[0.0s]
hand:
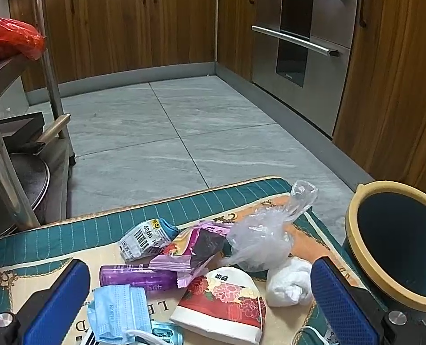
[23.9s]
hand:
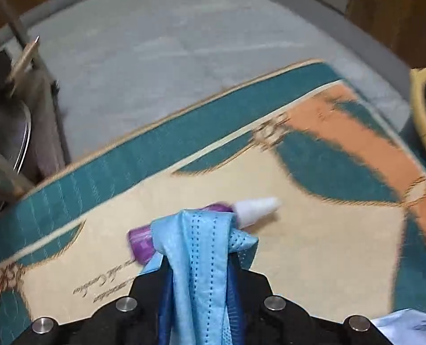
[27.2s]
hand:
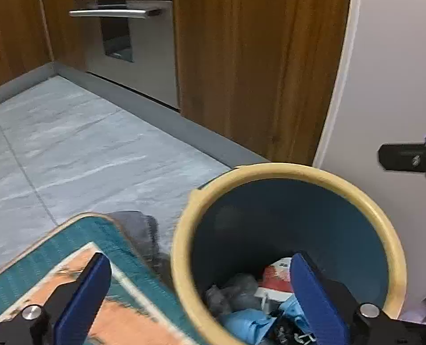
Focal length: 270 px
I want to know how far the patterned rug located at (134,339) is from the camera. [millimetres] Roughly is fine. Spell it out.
Two hundred twelve millimetres.
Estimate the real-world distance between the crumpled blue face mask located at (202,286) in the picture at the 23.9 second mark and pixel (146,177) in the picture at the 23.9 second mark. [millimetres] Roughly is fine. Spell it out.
One hundred eighty-five millimetres.
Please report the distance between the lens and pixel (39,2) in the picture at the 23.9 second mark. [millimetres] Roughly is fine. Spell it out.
One thousand two millimetres.
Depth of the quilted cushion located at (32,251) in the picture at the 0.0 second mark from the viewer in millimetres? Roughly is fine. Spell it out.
Three hundred thirteen millimetres.
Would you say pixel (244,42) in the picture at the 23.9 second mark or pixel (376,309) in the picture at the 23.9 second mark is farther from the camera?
Pixel (244,42) in the picture at the 23.9 second mark.
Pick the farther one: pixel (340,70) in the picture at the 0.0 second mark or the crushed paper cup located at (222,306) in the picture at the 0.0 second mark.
Pixel (340,70) in the picture at the 0.0 second mark.
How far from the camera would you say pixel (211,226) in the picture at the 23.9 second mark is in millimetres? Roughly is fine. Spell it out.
One hundred nine millimetres.
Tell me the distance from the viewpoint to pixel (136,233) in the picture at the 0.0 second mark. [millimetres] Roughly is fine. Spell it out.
Three hundred twenty-seven millimetres.
